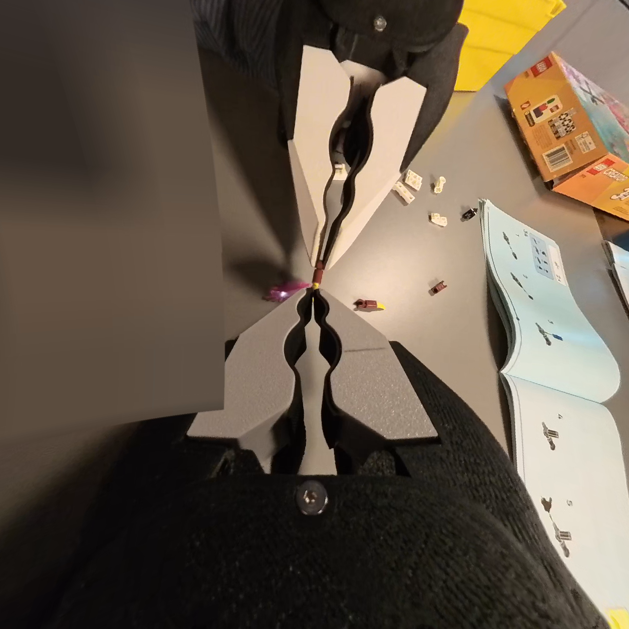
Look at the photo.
Operator: Looking at this photo, what's the depth of the surface at 628,579, in m?
Robot: about 0.185 metres
Operator: At what distance from the camera does the surface at 356,352 appear, in m?
Robot: about 0.091 metres
Operator: For this photo, is the surface at 520,457 or the surface at 586,51 closer to the camera?
Robot: the surface at 520,457
Operator: How much distance separates the camera from the surface at 537,41, in m?
Robot: about 2.005 metres
